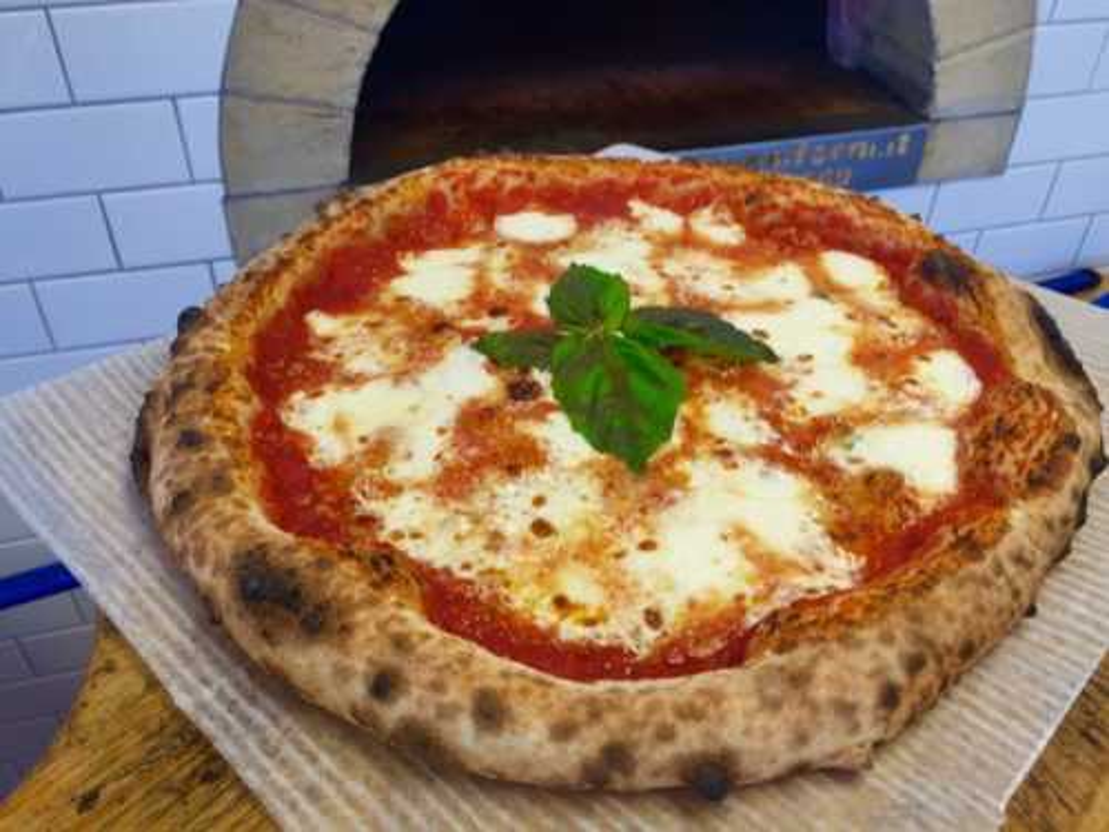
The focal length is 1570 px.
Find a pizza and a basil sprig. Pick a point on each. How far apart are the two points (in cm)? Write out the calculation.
Pizza: pixel (586, 544), depth ≈ 48.8 cm
Basil sprig: pixel (617, 360), depth ≈ 51.2 cm
Gap across the image ≈ 5.9 cm
Depth gap = 51.2 − 48.8 = 2.4 cm
Straight-line distance = √(gap across the image² + depth gap²) = √(5.9² + 2.4²) = 6.4 cm
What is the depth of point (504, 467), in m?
0.52
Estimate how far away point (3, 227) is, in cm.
73.3
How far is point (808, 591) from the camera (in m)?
0.48
